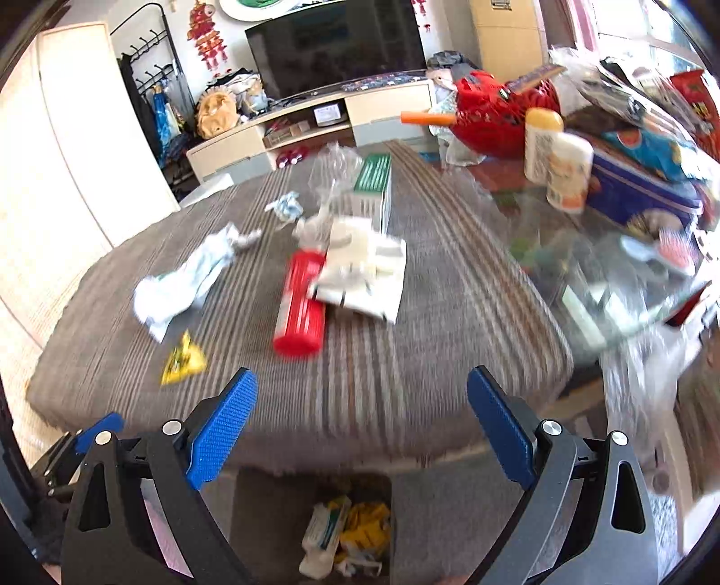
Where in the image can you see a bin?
(347, 536)

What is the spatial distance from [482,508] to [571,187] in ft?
1.65

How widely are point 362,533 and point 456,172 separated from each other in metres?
0.57

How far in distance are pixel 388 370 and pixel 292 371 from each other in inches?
2.59

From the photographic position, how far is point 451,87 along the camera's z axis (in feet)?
3.98

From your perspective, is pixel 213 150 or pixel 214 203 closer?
pixel 214 203

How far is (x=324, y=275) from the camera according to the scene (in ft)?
0.62

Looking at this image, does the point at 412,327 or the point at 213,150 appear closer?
the point at 412,327

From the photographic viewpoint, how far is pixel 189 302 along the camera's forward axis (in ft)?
0.78

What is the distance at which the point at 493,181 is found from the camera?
32.1cm

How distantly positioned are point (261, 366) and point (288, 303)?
5.2 cm

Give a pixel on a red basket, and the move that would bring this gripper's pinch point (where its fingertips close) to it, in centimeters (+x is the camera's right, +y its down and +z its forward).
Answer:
(495, 113), offset (18.2, -28.4, 15.2)

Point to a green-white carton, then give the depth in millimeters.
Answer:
(374,189), 201 millimeters

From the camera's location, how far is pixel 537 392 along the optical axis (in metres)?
0.14

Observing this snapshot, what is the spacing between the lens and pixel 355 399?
6.25 inches

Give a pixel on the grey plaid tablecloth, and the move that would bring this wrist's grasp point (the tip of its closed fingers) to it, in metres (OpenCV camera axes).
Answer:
(405,360), offset (0.028, 0.004, 0.041)

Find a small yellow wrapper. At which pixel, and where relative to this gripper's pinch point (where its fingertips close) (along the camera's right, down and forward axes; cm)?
[183,359], offset (-15.0, 1.7, 6.8)

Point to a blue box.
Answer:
(644,189)

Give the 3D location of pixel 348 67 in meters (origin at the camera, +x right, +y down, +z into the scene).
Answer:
(-0.068, -1.456, 1.319)

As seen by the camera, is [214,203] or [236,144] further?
[236,144]

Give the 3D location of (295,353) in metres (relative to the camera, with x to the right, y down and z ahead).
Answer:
(-0.044, 0.039, 0.182)

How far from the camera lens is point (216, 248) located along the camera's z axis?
25.1 centimetres

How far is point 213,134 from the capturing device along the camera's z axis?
49.17 inches
